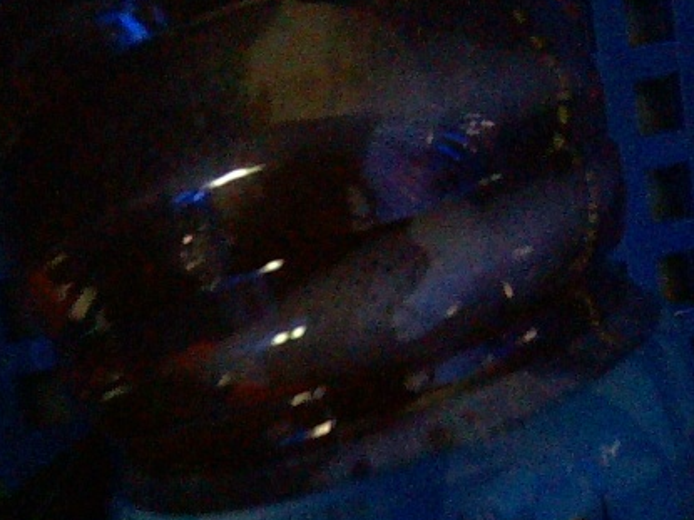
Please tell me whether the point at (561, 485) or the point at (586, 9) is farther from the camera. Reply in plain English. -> The point at (586, 9) is deeper.
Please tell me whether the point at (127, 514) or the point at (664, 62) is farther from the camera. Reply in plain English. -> The point at (664, 62) is deeper.
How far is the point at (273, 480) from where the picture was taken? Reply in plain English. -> The camera is 6.5 cm from the point at (273, 480).
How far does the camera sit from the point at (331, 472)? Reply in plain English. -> I'd say 6.4 cm.
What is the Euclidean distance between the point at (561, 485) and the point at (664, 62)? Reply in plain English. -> About 8.2 cm apart.
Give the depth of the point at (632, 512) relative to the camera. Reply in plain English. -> Depth: 6.4 cm.
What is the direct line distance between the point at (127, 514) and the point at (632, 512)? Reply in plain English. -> 5.4 cm
